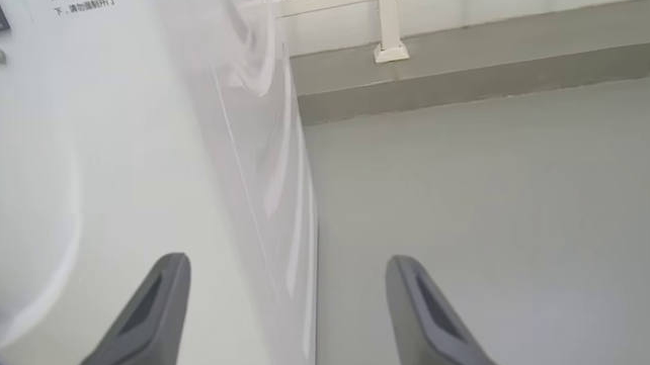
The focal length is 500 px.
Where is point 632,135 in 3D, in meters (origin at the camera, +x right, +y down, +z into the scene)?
(0.454, -0.069, 0.774)

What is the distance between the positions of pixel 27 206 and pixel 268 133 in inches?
7.40

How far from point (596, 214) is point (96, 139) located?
624 mm

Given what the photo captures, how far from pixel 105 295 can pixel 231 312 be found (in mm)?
81

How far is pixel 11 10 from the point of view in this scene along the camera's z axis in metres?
0.217

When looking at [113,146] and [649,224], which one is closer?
[113,146]

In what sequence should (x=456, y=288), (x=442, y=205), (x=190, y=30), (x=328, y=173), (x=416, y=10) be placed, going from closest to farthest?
(x=190, y=30) → (x=456, y=288) → (x=442, y=205) → (x=328, y=173) → (x=416, y=10)

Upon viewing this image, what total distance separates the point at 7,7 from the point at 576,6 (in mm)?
1041

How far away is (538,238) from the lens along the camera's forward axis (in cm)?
64.3

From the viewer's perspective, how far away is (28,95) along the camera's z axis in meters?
0.241

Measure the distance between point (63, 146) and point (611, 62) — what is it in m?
0.910

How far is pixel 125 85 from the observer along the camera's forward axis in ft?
0.724

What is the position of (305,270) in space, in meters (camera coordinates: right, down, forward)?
(-0.021, 0.095, 0.533)

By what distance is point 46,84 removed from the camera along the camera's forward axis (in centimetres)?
23.7

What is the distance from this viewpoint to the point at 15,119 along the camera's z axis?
0.251m

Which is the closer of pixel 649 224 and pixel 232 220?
pixel 232 220

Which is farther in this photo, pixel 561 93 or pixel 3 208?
pixel 561 93

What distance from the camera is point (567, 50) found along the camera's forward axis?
896mm

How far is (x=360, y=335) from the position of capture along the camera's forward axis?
0.567 metres

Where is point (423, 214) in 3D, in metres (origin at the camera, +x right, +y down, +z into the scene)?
(0.137, 0.045, 0.712)

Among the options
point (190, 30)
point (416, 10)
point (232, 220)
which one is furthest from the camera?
point (416, 10)

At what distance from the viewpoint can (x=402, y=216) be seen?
0.715 meters

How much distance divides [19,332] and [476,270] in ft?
1.615
